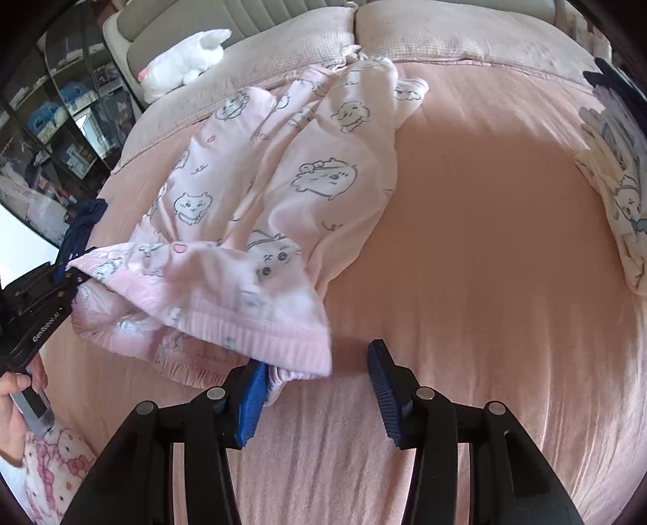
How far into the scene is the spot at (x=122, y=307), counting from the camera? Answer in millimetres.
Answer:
Roughly 131 millimeters from the viewpoint.
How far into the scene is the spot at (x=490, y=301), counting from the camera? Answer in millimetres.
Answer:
Roughly 118 millimeters from the viewpoint.
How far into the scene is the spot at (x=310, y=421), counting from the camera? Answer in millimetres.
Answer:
Roughly 124 millimeters from the viewpoint.
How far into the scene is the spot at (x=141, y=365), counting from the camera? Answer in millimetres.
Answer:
Roughly 169 millimeters from the viewpoint.
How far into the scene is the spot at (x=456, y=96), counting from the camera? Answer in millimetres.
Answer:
Roughly 198 millimeters from the viewpoint.
